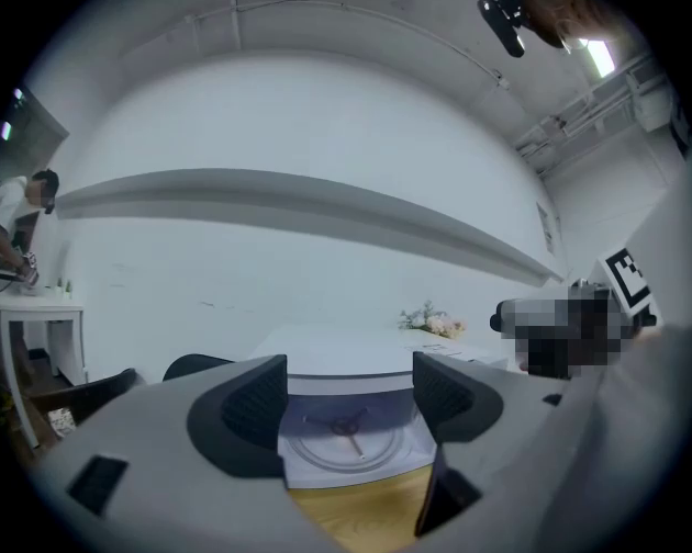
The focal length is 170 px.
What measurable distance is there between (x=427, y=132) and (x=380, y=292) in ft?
3.202

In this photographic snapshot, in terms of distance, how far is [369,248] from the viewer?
71.3cm

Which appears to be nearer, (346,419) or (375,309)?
(346,419)

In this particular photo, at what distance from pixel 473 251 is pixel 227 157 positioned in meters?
1.337

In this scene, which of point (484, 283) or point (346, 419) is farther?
point (484, 283)

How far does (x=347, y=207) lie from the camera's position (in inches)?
27.59

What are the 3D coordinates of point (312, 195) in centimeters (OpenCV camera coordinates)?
(-13.8, -33.3, 63.4)

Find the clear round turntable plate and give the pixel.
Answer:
(346, 433)

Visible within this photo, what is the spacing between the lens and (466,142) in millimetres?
822

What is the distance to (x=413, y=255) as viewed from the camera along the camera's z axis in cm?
76.2

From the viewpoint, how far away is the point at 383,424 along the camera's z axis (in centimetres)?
31.4

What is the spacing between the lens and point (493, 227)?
730mm

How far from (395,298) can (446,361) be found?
673 millimetres

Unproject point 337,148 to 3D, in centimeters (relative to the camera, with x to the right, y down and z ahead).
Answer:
(-3.4, -51.4, 56.6)

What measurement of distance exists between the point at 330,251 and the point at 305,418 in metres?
0.564

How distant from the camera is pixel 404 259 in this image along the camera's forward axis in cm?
74.7

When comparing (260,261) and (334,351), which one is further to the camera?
(260,261)

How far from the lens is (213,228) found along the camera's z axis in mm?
573
